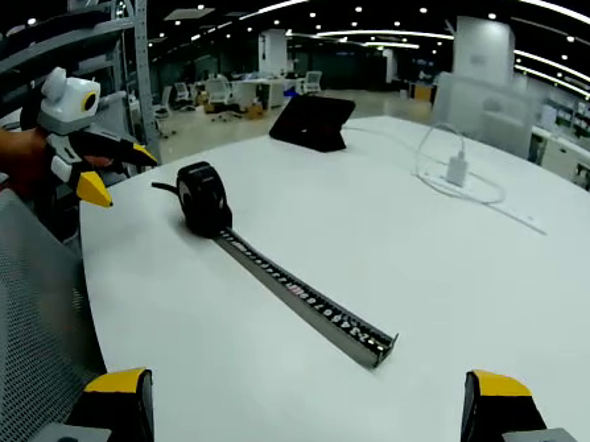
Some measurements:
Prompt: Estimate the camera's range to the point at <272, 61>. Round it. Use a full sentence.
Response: Along the camera's viewing axis, the point at <272, 61> is 514 cm out.

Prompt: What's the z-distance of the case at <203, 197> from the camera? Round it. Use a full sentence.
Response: By my estimate, the case at <203, 197> is 33 cm from the camera.

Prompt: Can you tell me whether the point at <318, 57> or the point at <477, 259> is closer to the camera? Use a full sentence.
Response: Of the two, the point at <318, 57> and the point at <477, 259>, the one nearest the camera is the point at <477, 259>.

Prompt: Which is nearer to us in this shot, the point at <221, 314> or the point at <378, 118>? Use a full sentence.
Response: Between the point at <221, 314> and the point at <378, 118>, the one that comes first in depth is the point at <221, 314>.

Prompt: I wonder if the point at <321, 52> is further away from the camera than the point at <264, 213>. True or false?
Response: true

